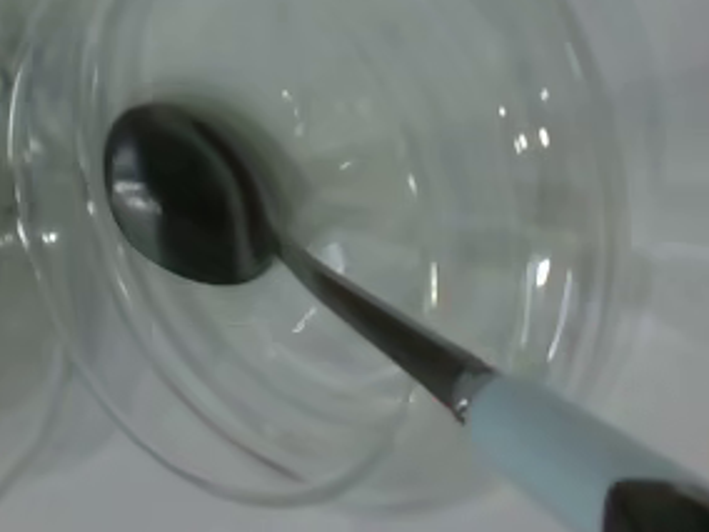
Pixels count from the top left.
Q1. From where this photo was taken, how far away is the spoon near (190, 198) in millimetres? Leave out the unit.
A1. 199

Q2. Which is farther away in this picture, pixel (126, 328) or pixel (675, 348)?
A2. pixel (126, 328)

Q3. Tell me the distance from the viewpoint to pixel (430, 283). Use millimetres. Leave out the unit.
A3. 186

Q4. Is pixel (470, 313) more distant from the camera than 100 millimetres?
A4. yes

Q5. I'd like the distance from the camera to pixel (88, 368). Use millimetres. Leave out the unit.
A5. 235

